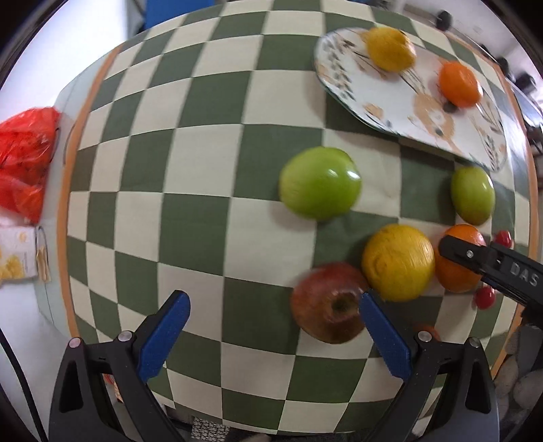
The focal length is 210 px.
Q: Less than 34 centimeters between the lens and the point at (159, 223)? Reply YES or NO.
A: YES
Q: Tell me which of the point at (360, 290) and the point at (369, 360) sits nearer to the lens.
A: That would be the point at (360, 290).
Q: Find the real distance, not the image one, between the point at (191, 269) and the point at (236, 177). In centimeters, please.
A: approx 10.0 centimeters
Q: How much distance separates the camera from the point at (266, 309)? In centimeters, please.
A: I'd say 18.6 centimeters.
